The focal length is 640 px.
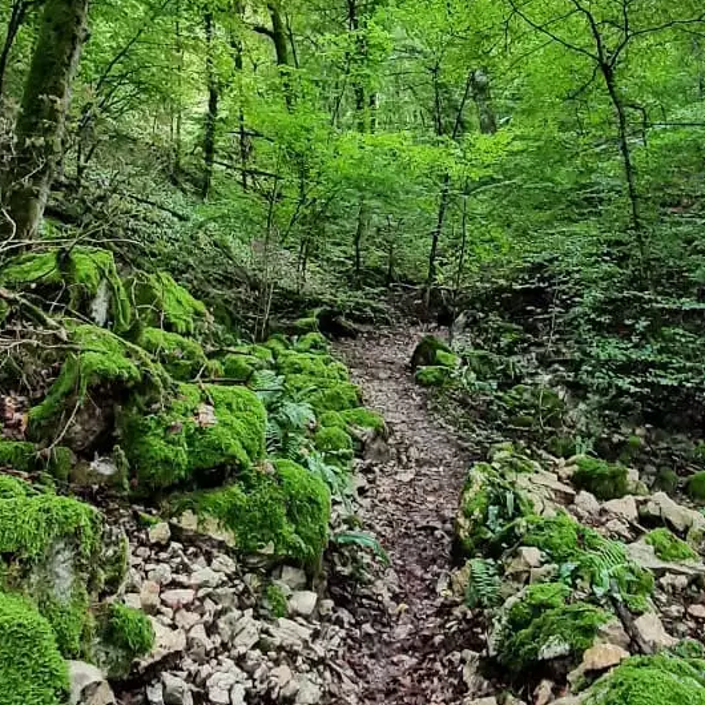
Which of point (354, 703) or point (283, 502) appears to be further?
point (283, 502)

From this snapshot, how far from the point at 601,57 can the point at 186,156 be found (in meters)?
6.20

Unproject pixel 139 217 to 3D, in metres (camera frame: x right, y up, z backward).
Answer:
(-2.57, 1.71, -7.77)

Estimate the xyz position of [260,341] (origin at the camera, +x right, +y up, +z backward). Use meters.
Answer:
(-1.14, 0.24, -8.31)

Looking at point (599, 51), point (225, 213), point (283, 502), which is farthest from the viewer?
point (225, 213)

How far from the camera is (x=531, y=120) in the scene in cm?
911

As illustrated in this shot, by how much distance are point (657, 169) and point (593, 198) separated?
109cm

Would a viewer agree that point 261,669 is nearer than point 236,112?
Yes

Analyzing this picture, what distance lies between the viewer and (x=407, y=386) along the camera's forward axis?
8.38m

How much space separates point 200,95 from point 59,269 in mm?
8591

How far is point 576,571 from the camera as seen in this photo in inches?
155

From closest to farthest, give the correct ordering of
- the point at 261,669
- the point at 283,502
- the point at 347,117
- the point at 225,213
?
the point at 261,669
the point at 283,502
the point at 225,213
the point at 347,117

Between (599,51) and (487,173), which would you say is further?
(487,173)

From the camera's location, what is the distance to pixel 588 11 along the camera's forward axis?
7159 millimetres

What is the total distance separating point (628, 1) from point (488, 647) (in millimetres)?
7077

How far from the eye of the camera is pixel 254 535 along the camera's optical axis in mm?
4069

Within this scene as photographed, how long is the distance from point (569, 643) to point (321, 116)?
7.24 m

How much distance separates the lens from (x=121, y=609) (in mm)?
3112

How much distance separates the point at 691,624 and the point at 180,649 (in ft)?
8.88

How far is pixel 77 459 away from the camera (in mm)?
3923

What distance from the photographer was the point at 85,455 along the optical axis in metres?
3.97

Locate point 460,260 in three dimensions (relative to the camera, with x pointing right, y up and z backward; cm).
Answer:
(179, 159, -1029)

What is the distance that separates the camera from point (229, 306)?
8.44 metres
